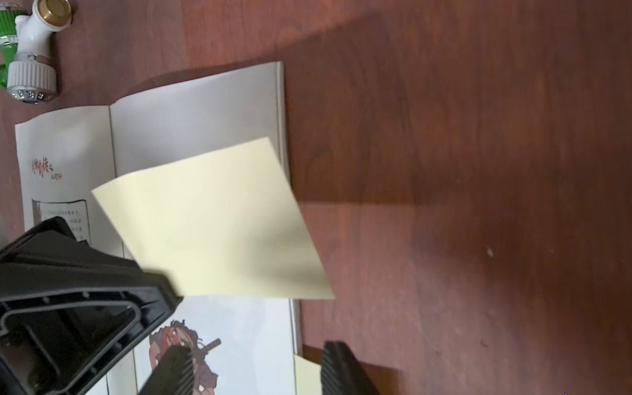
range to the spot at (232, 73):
6 in.
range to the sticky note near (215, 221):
5 in.
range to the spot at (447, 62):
4 in.
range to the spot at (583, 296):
4 in.
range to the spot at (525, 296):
4 in.
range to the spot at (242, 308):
7 in.
